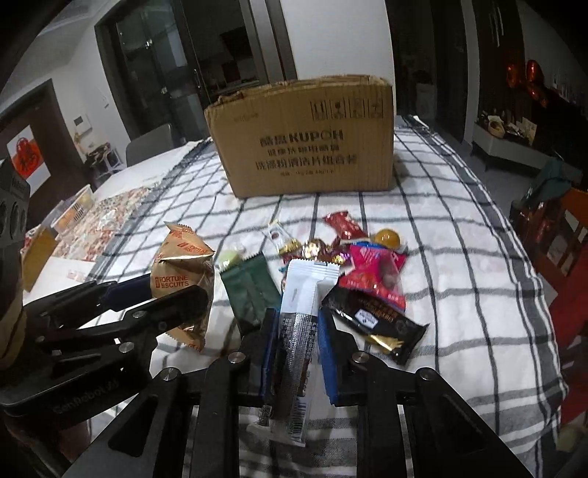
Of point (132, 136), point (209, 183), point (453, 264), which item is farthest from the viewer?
point (132, 136)

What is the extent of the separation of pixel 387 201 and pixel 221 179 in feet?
0.99

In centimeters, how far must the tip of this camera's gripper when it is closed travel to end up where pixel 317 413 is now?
8.0

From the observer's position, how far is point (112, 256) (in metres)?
0.32

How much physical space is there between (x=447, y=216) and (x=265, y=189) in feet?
0.83

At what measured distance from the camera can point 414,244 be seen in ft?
0.72

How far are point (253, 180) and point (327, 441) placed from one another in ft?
1.02

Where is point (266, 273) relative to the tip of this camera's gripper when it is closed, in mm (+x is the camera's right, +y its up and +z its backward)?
(-31, 17, -92)

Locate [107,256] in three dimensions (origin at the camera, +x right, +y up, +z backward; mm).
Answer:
(-368, -6, -326)

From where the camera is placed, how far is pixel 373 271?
171 millimetres

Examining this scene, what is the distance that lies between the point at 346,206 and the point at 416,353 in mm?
196

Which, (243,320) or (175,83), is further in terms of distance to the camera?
(175,83)

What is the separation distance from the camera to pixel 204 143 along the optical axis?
2.148ft

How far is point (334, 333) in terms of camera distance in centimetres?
9.5

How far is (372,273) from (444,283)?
8.3 cm

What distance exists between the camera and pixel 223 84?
114.25 inches

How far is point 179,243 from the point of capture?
0.431 ft

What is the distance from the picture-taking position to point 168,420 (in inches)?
1.77

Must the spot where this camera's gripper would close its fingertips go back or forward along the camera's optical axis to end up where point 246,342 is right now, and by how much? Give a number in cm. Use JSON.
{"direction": "back", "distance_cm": 3.9}

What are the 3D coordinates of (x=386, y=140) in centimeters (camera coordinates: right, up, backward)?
(10.5, 13.3, -23.0)

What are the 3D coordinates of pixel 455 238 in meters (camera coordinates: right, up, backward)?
(0.181, 0.017, -0.213)

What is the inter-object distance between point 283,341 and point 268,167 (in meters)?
0.24

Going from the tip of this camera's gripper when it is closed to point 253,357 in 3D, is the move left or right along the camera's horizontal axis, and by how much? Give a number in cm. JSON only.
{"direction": "left", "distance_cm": 1.8}

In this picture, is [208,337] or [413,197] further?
[413,197]

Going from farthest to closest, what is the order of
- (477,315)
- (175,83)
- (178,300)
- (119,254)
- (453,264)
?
1. (175,83)
2. (119,254)
3. (453,264)
4. (477,315)
5. (178,300)

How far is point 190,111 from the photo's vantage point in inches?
54.39

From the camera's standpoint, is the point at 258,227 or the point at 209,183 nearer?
the point at 258,227
